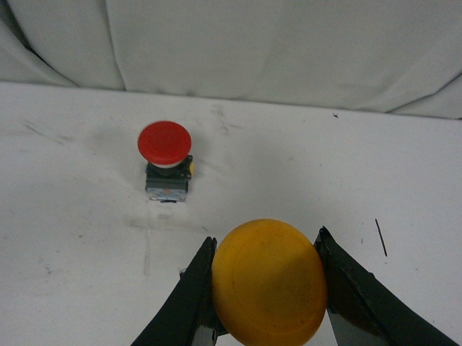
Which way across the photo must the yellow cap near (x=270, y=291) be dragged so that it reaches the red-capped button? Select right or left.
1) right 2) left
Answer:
2) left
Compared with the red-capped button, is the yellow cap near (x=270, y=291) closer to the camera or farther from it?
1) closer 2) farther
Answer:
1) closer
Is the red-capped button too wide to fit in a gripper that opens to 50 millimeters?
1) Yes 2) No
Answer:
2) No
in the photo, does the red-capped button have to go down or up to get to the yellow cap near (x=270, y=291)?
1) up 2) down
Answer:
2) down
